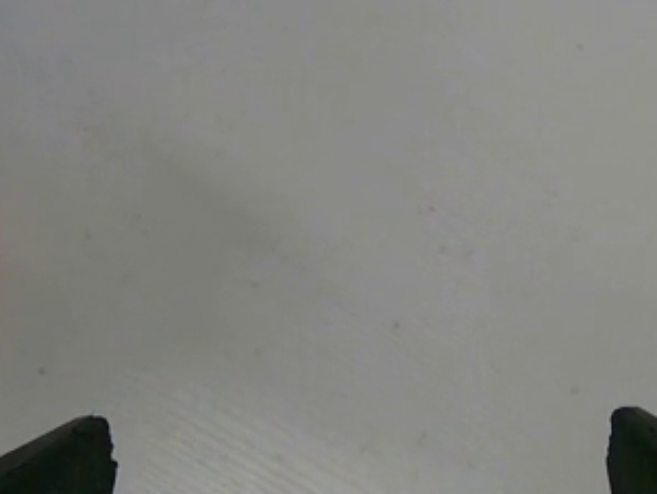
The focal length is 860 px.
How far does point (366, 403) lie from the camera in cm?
33.1

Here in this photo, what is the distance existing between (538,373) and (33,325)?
0.203 meters

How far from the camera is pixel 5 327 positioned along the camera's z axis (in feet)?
0.982

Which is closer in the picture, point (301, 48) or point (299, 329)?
point (299, 329)

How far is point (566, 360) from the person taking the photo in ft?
1.219

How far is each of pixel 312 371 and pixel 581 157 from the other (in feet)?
0.607

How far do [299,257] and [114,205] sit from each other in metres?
0.073

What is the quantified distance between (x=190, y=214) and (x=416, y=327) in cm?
10.1

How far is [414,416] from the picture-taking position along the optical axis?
336 millimetres

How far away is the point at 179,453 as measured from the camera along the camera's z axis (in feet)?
0.987

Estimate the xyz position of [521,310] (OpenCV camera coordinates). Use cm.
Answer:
(8.5, 2.8, 37.4)

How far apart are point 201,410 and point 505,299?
0.471ft

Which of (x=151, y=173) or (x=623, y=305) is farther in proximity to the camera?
(x=623, y=305)

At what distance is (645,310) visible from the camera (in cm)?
39.8

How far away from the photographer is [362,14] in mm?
410

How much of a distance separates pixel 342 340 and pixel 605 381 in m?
0.126

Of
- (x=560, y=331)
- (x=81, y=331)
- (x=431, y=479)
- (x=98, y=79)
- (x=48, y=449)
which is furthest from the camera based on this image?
(x=560, y=331)

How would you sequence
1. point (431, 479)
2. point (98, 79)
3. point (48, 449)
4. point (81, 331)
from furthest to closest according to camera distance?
1. point (98, 79)
2. point (431, 479)
3. point (81, 331)
4. point (48, 449)

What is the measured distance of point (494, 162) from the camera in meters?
0.402

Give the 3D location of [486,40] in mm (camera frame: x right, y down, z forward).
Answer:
(78, -102, 431)

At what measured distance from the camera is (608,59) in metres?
0.457

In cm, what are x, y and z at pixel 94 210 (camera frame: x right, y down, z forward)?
(-8.6, -1.3, 32.7)

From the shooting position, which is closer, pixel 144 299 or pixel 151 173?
pixel 144 299
